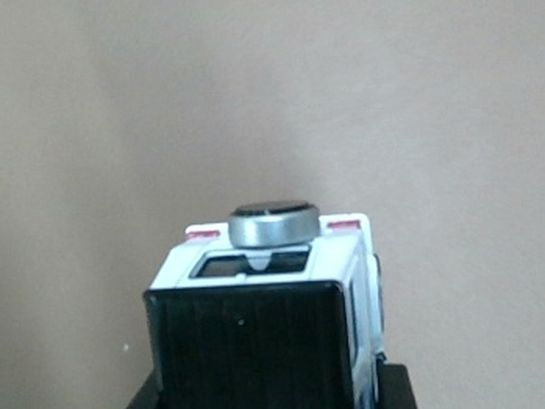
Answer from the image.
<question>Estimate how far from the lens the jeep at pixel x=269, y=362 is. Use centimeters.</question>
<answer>13.1 cm.</answer>
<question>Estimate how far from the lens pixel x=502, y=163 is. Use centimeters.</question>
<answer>30.4 cm.</answer>
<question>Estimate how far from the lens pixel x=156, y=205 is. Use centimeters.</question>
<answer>32.1 cm.</answer>
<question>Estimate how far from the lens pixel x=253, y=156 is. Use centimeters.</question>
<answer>31.6 cm.</answer>
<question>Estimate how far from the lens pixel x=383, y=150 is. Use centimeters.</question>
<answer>31.0 cm.</answer>
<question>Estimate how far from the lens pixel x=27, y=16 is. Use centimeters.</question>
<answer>32.5 cm.</answer>
